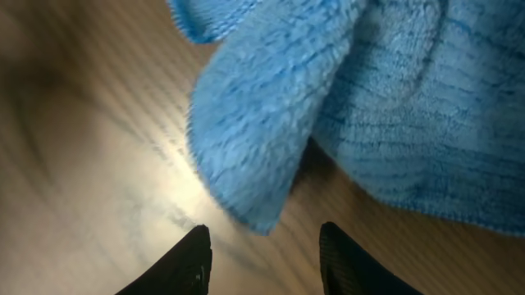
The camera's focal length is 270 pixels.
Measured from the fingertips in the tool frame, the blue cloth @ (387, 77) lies 2 in right, 2 in up and 2 in forward.
